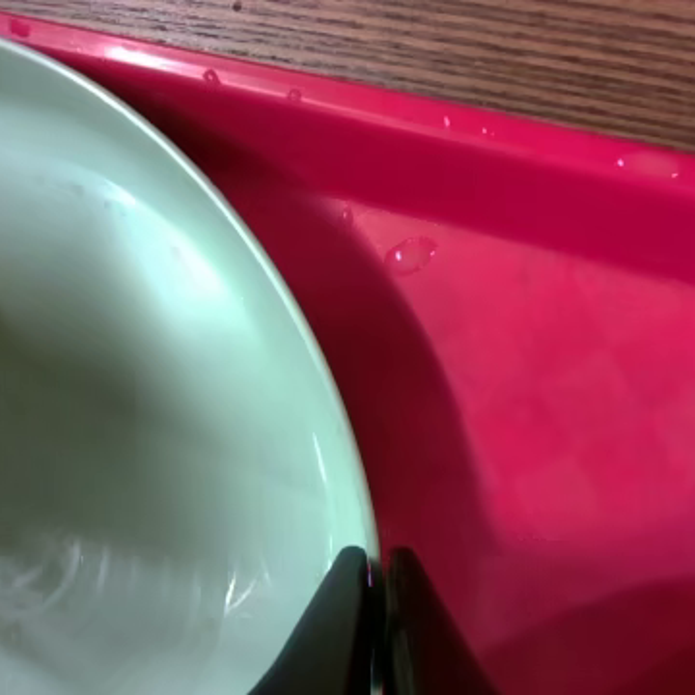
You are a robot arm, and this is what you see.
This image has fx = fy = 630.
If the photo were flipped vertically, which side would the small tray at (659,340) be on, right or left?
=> right
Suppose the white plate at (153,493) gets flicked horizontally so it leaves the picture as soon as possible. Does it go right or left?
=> left
